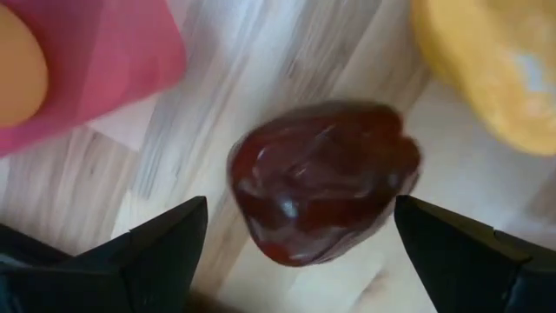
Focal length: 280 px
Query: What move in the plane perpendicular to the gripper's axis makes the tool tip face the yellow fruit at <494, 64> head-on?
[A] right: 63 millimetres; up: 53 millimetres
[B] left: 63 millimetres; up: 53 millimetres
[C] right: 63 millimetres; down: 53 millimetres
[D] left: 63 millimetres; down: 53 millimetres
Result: [A]
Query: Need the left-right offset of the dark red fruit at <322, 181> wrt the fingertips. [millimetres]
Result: Right: 6 millimetres.
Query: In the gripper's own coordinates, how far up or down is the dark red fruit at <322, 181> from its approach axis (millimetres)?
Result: Up: 13 millimetres.
